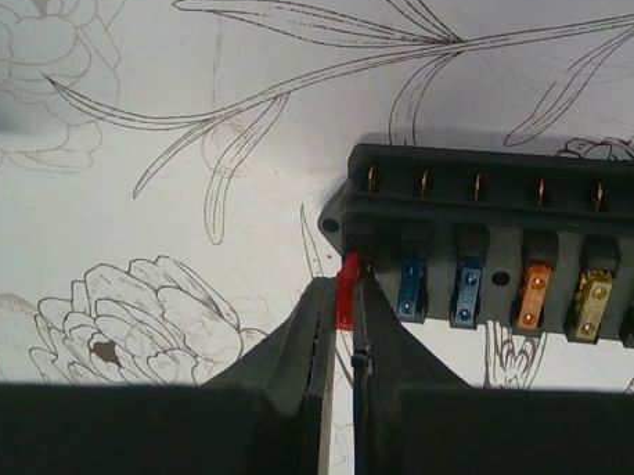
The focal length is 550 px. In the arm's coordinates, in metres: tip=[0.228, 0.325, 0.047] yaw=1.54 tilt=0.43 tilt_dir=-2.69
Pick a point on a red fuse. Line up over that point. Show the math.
Red fuse: pixel (348, 277)
Where the gripper would land: (349, 245)
Offset right in the image ≈ 0.006 m
Offset up in the image ≈ 0.006 m, after correcting for the viewing angle (in raw pixels, the point is below the landing spot)
Image right, in the arm's axes = (cos(yaw), sin(yaw)) = (cos(1.54), sin(1.54)) = (0.031, 1.000)
Image up, in the arm's axes = (-sin(yaw), cos(yaw)) = (-1.000, 0.031)
Move = offset right × image right + offset up × image up = 0.006 × (0.031, 1.000) + 0.006 × (-1.000, 0.031) = (-0.006, 0.006) m
Target = tip + move = (0.228, 0.325) + (-0.006, 0.006) = (0.222, 0.331) m
Distance to move = √((-0.006)² + 0.006²) = 0.008 m
Lined up before moving (within 0.02 m)? 0.008 < 0.02, so yes
